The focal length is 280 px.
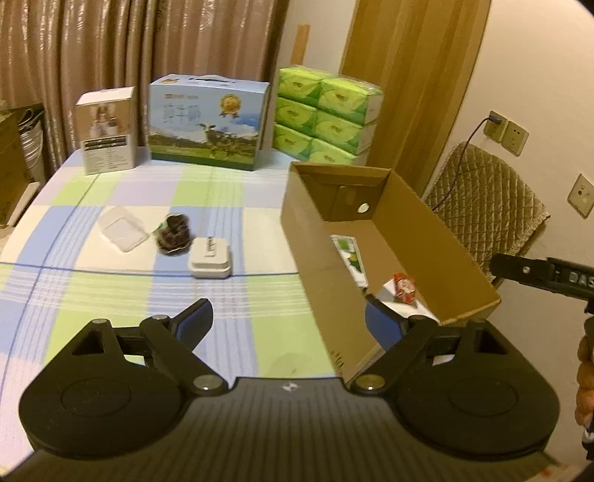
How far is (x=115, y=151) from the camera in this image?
539 millimetres

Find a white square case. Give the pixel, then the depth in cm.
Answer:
(210,257), 40.3 cm

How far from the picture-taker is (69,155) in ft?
4.091

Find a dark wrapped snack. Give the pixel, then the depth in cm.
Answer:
[172, 235], 41.8 cm

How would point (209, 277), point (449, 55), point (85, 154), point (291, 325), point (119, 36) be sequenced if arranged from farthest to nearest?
point (119, 36) > point (449, 55) > point (85, 154) > point (209, 277) > point (291, 325)

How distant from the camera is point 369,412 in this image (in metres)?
0.050

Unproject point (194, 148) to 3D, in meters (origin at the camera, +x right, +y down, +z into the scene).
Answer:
(-0.232, -0.213, 0.623)

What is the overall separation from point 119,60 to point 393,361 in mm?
1603

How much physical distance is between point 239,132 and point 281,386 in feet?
2.031

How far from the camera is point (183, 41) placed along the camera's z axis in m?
1.098

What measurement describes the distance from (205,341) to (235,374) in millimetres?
60

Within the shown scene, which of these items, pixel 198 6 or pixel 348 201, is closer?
pixel 348 201

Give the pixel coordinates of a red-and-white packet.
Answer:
(403, 288)

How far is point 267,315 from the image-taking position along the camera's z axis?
0.379m

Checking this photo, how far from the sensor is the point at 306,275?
0.414 meters

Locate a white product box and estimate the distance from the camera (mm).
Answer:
(107, 130), 496 mm

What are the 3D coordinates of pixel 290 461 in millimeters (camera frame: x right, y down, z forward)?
(0, 40, 38)

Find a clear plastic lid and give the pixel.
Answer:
[123, 230]

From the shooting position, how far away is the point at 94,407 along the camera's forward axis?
0.041m

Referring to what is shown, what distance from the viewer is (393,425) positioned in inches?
1.76

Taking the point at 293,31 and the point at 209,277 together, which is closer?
the point at 209,277

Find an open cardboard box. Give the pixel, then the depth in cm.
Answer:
(333,296), 32.3 cm

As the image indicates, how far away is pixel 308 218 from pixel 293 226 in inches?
3.03
